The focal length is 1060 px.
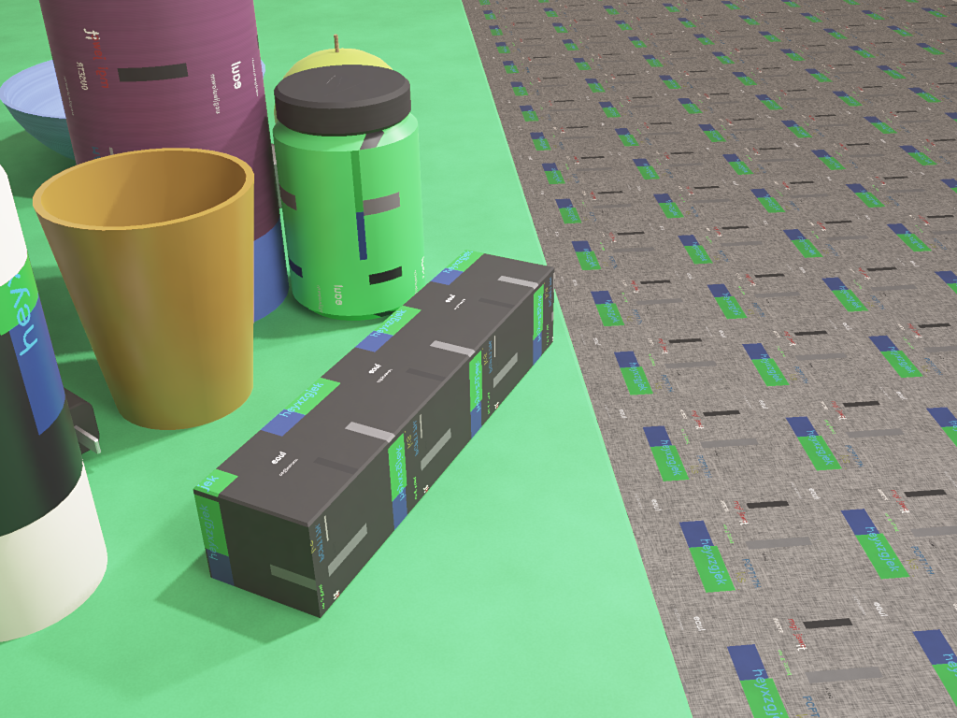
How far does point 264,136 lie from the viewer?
18.93 inches

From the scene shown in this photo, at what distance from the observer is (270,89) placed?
0.820m

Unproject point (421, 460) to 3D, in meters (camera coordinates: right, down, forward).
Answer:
(-0.020, 0.036, 0.380)

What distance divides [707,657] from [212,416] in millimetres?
1132

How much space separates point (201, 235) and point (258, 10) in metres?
0.732

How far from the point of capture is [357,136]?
45.5 centimetres

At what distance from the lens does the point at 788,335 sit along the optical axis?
7.014ft

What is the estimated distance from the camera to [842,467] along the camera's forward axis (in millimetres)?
1762

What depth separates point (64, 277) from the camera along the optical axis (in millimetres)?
399

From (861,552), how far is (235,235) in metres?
1.402

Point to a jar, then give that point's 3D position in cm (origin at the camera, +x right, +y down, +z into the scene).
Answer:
(349, 190), at (-5.6, -7.4, 46.2)

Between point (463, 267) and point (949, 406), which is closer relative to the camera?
point (463, 267)

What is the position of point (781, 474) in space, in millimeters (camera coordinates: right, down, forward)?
(503, 191, 1750)

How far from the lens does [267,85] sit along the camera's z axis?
0.828 meters

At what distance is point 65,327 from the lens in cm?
50.3

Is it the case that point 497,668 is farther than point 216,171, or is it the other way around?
point 216,171

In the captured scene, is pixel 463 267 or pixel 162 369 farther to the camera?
pixel 463 267

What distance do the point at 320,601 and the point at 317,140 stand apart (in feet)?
0.691
